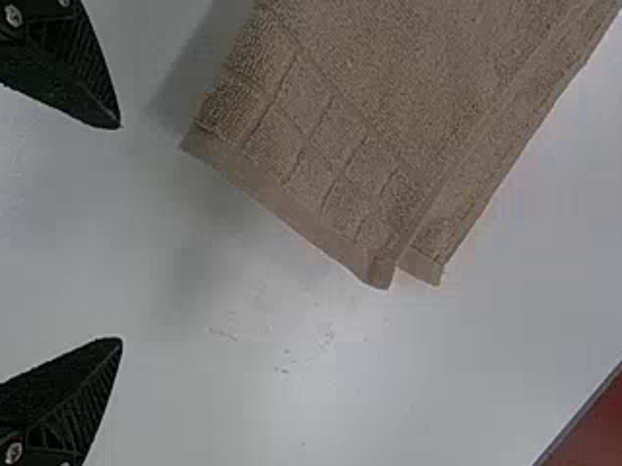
For the log: distance between the surface at (533, 68) and the surface at (300, 400)?
25 centimetres.
Give me the depth of the surface at (531, 216).
29 centimetres.
How far away does the surface at (533, 68) sit from the point where this was shot?
25 centimetres.
what depth is the surface at (308, 18) at
20 centimetres.
How much farther off is the surface at (300, 400) than the surface at (152, 309)?
5 centimetres.
In this picture, how far from the camera is the surface at (389, 129)?
23 centimetres.
What distance separates the surface at (418, 179) from the camera?
25 centimetres.
